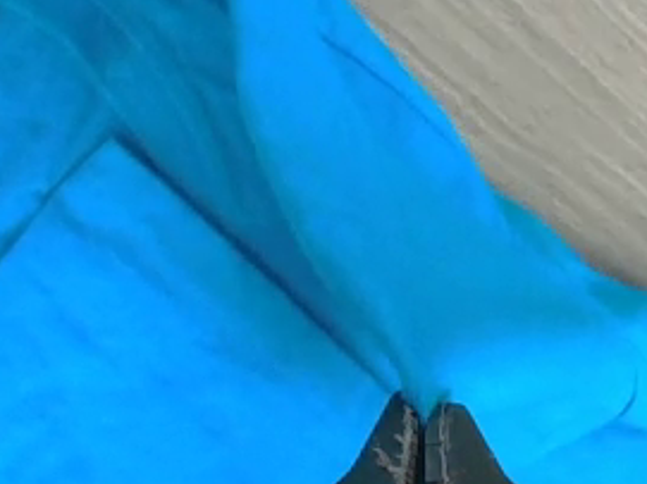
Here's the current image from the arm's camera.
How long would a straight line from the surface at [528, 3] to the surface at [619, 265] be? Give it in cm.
12.0 cm
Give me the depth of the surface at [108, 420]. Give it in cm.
30.5 cm
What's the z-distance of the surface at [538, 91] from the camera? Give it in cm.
36.0 cm
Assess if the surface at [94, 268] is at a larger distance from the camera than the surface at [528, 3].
nope
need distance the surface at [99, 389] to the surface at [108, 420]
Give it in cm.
1.1 cm
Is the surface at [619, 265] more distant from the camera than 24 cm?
yep
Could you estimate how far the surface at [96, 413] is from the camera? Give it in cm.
30.3 cm
